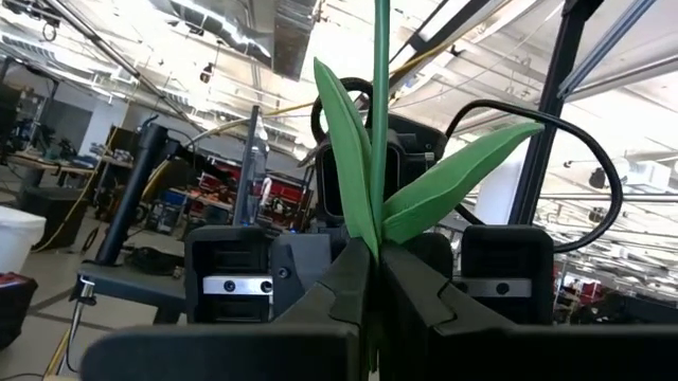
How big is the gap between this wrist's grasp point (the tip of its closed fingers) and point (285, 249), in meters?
0.068

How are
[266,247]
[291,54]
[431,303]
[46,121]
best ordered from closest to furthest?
[431,303] < [266,247] < [291,54] < [46,121]

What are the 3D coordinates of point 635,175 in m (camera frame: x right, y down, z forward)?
(3.445, -0.221, 3.991)

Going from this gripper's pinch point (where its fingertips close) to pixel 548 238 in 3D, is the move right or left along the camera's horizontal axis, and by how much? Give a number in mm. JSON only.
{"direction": "right", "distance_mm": 93}

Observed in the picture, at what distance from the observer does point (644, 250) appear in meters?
3.997

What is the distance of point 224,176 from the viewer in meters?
1.208

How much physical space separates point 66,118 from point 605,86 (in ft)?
20.597

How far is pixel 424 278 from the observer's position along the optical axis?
7.6 cm

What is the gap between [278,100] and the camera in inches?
204.68

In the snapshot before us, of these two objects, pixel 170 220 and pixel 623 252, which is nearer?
pixel 623 252

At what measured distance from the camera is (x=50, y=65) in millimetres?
4572

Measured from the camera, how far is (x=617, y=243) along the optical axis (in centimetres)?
417.2

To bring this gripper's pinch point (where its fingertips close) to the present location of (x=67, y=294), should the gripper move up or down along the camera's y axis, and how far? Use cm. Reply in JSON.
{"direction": "down", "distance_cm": 79.5}

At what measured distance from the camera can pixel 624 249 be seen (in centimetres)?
411.6

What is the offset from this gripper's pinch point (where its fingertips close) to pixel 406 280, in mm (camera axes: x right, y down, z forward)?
(4, 0, -34)

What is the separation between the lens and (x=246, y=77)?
503.8 centimetres

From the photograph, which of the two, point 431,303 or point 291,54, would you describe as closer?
point 431,303

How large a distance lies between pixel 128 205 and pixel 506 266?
0.972 meters

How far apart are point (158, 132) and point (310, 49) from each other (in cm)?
338.9

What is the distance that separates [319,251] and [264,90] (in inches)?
209.72

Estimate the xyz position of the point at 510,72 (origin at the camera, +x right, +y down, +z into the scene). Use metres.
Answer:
(1.729, -1.252, 3.510)

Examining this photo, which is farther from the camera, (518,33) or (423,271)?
(518,33)

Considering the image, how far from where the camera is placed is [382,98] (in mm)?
103

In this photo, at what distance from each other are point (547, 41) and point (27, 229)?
4.331m

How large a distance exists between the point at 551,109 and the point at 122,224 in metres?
1.070

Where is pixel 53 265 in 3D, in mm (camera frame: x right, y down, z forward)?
(-2710, 669, 3185)

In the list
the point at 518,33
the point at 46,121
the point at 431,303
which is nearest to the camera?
the point at 431,303
